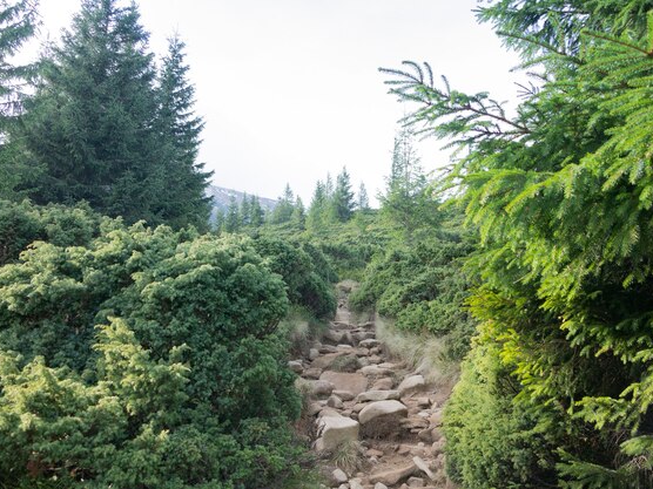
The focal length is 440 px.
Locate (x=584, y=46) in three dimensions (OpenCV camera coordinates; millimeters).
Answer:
(1490, -1147, 2545)

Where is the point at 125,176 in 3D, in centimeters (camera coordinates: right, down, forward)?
(-585, -198, 1290)

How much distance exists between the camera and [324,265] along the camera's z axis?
626 inches

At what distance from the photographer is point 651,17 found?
6.18 feet

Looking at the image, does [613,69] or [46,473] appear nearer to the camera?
[613,69]

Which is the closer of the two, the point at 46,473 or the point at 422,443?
the point at 46,473

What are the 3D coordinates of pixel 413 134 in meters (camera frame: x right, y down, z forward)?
(0.63, -0.80, 3.19)

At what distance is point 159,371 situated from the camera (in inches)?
139

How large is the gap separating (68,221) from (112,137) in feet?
24.8

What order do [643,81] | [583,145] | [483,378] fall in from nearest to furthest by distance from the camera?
[643,81] → [583,145] → [483,378]

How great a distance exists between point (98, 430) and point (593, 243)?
3617 millimetres

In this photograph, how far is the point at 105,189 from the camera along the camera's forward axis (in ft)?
42.3

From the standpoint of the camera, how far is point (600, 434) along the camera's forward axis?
10.2ft

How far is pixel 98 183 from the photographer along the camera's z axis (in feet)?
42.8

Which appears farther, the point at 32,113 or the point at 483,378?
the point at 32,113

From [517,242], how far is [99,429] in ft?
10.7

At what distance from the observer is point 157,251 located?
5545 mm

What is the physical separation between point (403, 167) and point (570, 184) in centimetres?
2283

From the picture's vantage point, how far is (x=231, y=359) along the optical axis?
449 centimetres

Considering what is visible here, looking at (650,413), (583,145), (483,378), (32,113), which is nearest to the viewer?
(583,145)

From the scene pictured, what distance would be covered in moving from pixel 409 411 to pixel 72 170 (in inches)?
450

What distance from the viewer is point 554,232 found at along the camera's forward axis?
2.44 m

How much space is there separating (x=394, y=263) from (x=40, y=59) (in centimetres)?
1202
